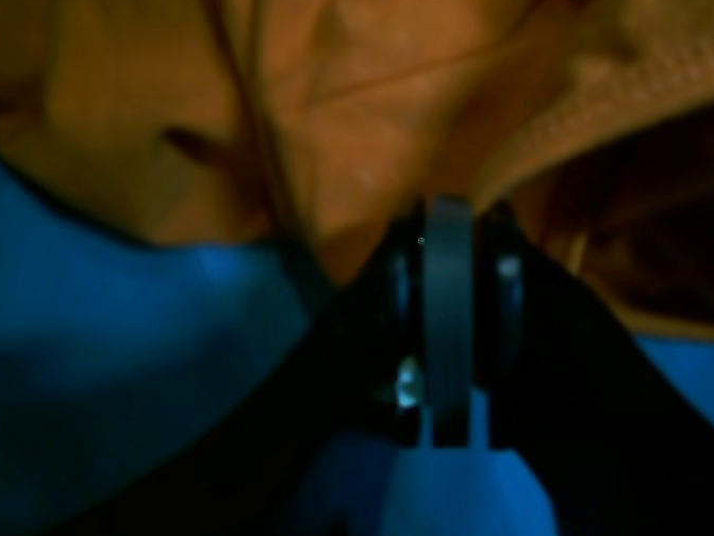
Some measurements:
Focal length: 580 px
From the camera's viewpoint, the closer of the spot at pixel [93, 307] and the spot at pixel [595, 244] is the spot at pixel [595, 244].
